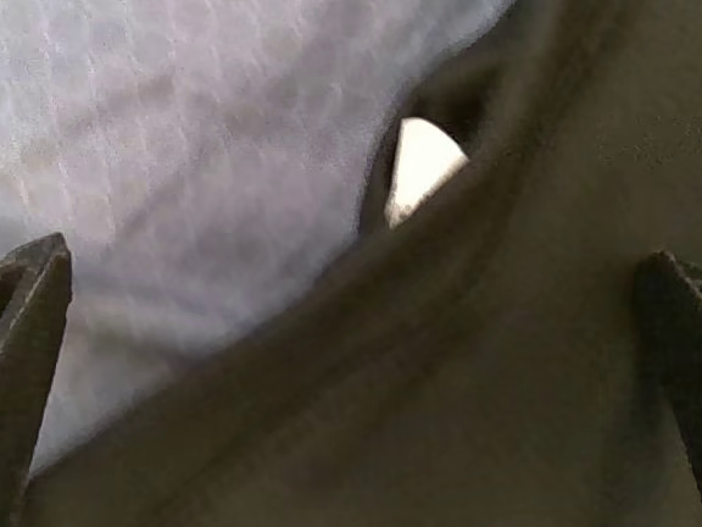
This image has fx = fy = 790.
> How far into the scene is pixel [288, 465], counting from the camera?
12.8 centimetres
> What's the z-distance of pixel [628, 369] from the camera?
13.2 centimetres
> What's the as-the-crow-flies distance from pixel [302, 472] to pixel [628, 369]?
5.6 centimetres
